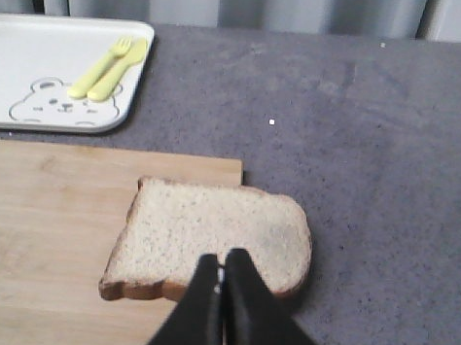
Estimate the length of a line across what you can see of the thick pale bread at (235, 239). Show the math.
Physical size: about 13.8 cm
Edge pixels: (117, 238), (309, 241)
Size in the image = sqrt((309 - 117)^2 + (241 - 238)^2) = 192 px
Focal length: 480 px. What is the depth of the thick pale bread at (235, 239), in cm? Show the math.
Depth = focal length * physical size / size in the image = 480 * 13.8 / 192 = 34.5 cm
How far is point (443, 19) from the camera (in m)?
0.682
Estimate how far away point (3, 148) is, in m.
0.439
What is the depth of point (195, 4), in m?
0.722
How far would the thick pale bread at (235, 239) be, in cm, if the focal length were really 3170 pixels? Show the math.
Depth = focal length * physical size / size in the image = 3170 * 13.8 / 192 = 227.8 cm
